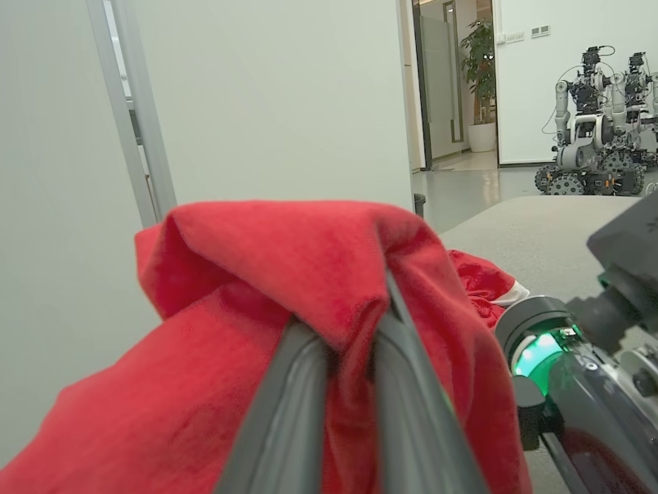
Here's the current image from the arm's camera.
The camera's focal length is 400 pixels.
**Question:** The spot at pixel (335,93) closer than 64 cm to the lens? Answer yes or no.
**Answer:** no

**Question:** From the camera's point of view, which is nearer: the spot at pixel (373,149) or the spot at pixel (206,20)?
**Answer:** spot at pixel (206,20)

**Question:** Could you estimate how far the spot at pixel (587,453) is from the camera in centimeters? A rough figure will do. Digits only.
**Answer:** 13

